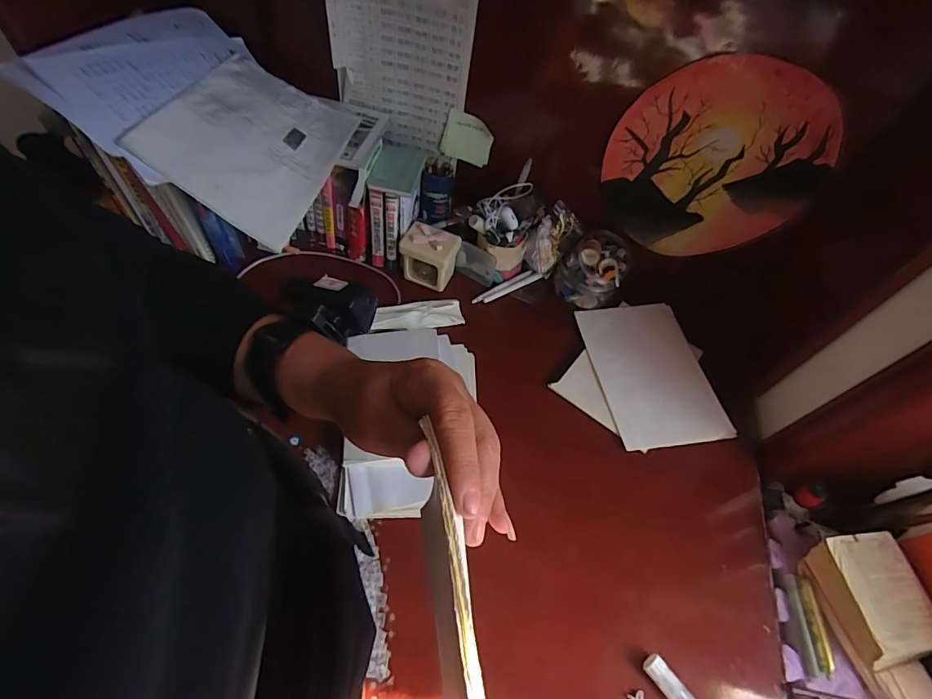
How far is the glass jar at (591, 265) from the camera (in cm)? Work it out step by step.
Edges: (613, 232), (572, 304)
True span ~ 14.8 cm
Span in pixels = sqrt((613 - 572)**2 + (304 - 232)**2) = 83 px
Focal length ~ 460 px
Distance = focal length * true span / span in pixels = 460 * 14.8 / 83 = 82.0 cm
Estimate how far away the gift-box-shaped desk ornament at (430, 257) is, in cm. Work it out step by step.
Edges: (398, 244), (455, 266)
True span ~ 10.8 cm
Span in pixels = sqrt((455 - 398)**2 + (266 - 244)**2) = 61 px
Distance = focal length * true span / span in pixels = 460 * 10.8 / 61 = 81.4 cm
